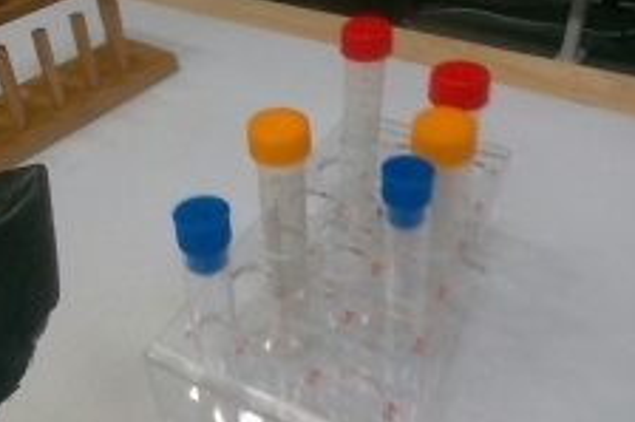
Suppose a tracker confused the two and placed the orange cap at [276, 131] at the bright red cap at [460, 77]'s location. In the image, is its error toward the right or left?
right
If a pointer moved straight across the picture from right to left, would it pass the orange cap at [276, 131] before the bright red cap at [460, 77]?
no
